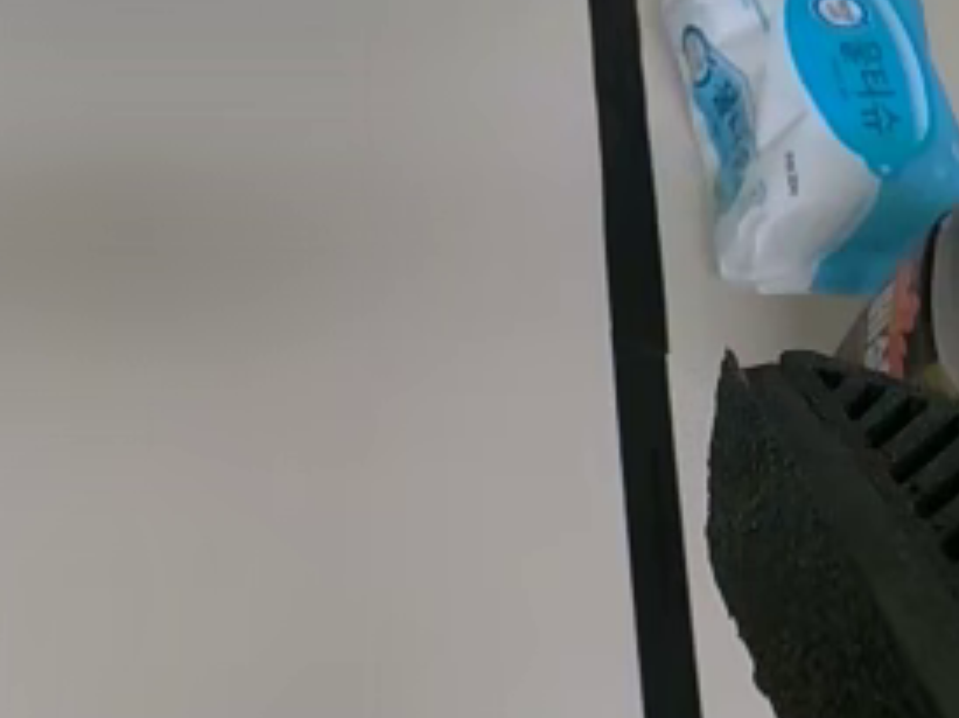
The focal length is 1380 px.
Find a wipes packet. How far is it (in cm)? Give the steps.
Location: (831, 134)
Endpoints: (701, 141), (941, 89)
Span in the image = √((941 - 701)² + (141 - 89)²) = 246 px
Actual span ≈ 8.1 cm
Distance from the camera = focal length · actual span / span in the image = 1380 · 8.1 / 246 = 45.4 cm
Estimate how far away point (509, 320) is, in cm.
47.4
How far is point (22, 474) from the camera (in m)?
0.447
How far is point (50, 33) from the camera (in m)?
0.520
